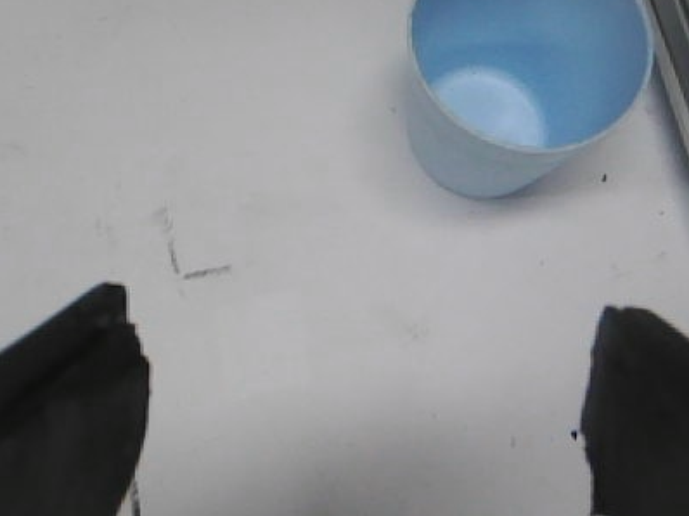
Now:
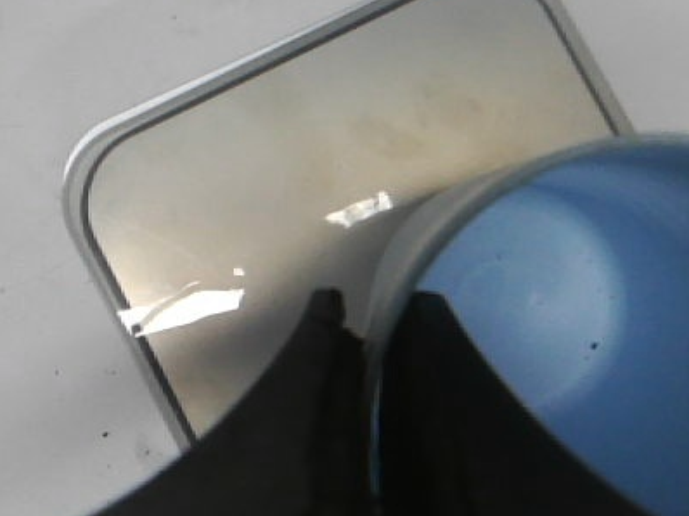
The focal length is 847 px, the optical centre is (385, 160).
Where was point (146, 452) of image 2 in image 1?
hidden
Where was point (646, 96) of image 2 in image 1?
out of view
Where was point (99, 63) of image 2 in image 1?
out of view
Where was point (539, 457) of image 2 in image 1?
on the gripper
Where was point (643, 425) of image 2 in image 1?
out of view
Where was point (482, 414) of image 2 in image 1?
on the gripper
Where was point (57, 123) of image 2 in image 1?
out of view
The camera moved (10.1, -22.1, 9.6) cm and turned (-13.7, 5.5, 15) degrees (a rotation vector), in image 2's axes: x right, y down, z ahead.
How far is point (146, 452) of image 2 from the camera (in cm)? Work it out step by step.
In image 1: hidden, so can't triangulate
Depth ≈ 23.9 cm
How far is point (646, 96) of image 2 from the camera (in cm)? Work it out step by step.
In image 1: out of view, so can't triangulate
Depth ≈ 27.0 cm
